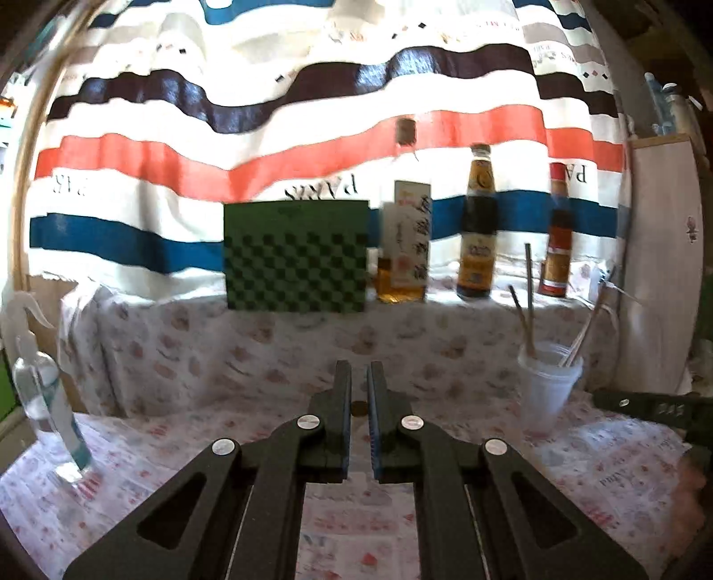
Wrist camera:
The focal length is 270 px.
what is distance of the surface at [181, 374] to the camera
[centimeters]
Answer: Close to 35.6 centimetres.
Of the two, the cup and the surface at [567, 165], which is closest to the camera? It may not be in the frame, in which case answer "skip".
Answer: The cup.
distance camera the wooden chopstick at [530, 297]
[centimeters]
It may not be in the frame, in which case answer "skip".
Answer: It's about 28.1 centimetres away.
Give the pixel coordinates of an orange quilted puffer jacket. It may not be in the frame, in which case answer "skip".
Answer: skip
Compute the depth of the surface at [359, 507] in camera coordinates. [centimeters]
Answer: 20.0 centimetres.
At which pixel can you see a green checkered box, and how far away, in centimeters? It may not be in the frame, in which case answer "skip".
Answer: [297, 257], 30.7 centimetres
